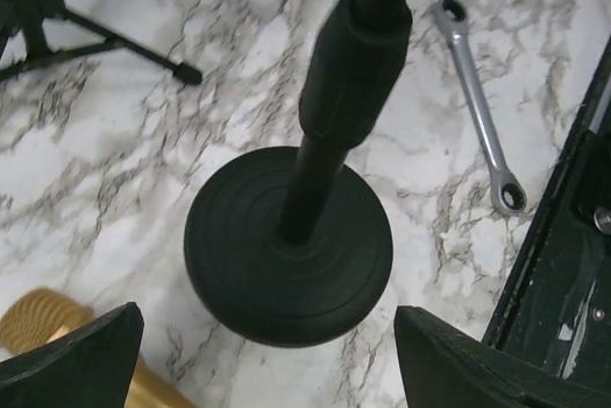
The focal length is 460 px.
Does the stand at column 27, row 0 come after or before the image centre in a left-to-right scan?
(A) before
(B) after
(A)
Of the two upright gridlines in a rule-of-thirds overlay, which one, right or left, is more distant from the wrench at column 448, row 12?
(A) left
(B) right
(A)
